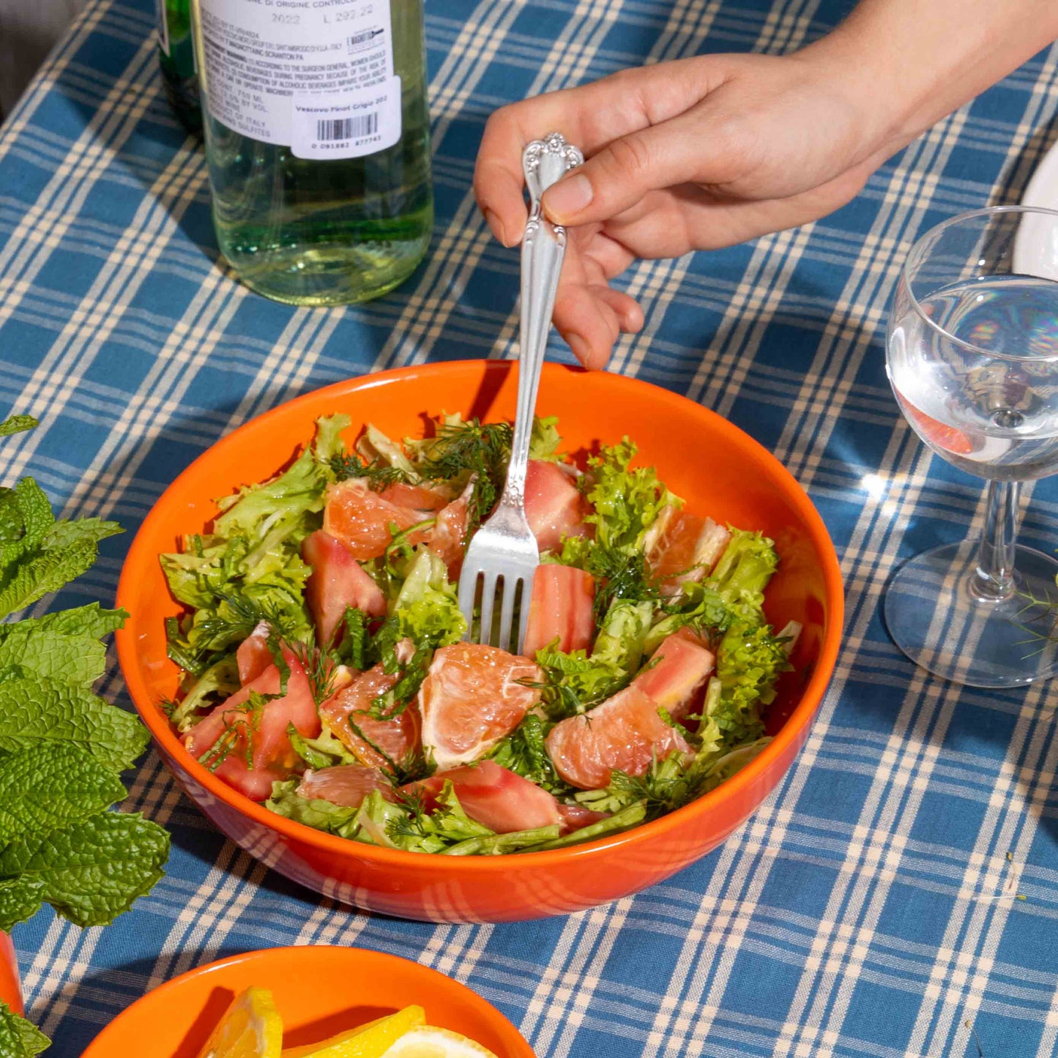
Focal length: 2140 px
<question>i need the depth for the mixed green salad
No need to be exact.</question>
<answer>Looks like 0.64 m.</answer>
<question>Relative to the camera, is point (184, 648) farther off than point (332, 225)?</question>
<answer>no</answer>
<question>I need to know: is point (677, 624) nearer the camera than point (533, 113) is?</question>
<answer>yes</answer>
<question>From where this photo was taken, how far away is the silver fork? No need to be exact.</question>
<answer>Close to 0.69 m.</answer>
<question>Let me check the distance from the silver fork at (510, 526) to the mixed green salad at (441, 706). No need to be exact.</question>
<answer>Close to 0.08 m.</answer>
